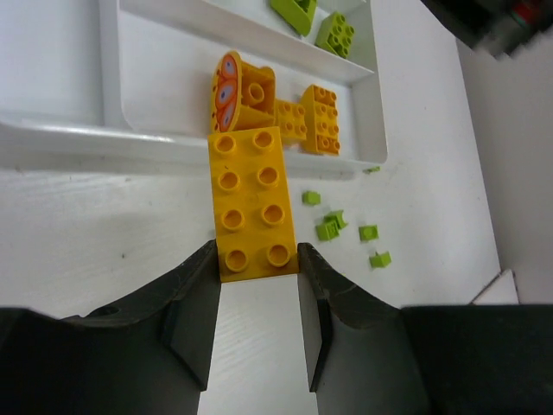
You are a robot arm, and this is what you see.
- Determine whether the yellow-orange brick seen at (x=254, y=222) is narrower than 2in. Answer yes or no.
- yes
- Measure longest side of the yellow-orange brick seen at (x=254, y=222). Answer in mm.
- It measures roughly 60mm.
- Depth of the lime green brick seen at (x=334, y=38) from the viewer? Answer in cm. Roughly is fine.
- Approximately 33cm.
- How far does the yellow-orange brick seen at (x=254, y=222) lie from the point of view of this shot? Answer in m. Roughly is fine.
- It's about 0.13m away.
